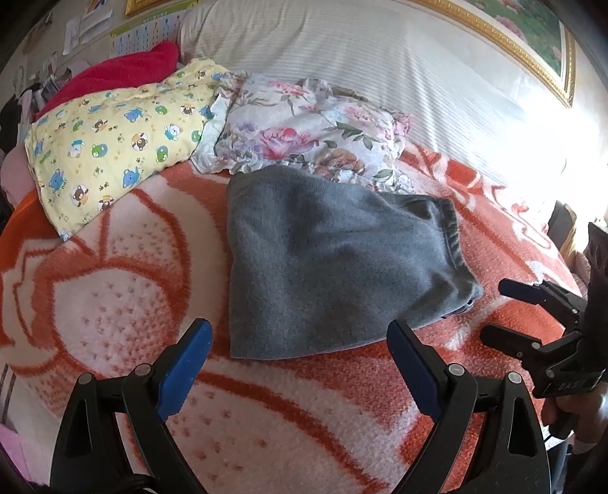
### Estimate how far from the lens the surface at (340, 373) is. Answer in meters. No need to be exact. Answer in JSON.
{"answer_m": 0.20}

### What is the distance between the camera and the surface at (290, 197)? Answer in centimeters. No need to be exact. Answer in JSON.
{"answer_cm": 26}

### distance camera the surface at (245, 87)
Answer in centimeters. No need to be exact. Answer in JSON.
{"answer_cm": 39}

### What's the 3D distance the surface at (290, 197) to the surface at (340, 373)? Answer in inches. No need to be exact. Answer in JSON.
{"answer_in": 8}

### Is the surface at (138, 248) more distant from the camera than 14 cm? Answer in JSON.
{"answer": true}

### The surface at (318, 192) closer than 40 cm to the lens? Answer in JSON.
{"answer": true}

